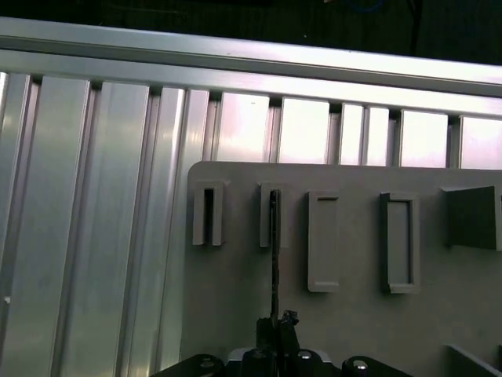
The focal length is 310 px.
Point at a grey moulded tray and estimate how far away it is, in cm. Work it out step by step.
Position in the image: (391, 255)
Opposite edges: (340, 362), (347, 167)
Size in the image = √((347 − 340)² + (362 − 167)²) = 195 px
Real size ≈ 11.9 cm
Depth = focal length × real size ÷ size in the image = 310 × 11.9 ÷ 195 = 18.9 cm
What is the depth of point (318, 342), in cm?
18.6
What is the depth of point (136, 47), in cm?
20.0
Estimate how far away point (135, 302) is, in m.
0.192
